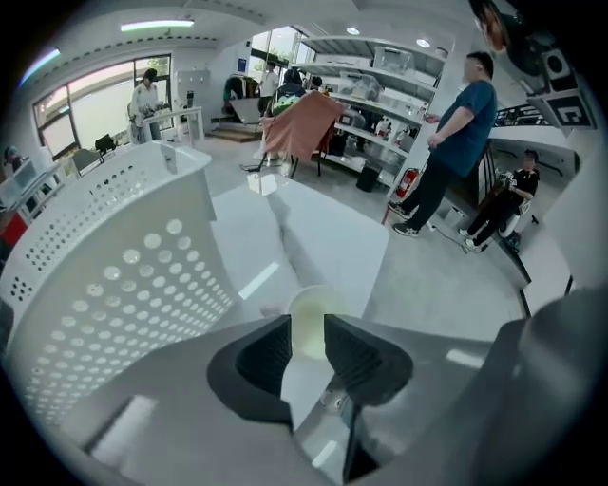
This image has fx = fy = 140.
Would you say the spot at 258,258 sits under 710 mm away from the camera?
yes
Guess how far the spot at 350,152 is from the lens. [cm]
206.7 cm
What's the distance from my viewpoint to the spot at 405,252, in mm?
1068 mm
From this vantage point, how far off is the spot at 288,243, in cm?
32.4 cm
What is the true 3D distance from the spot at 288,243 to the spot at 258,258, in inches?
2.9 in
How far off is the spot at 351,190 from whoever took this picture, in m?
1.591 m
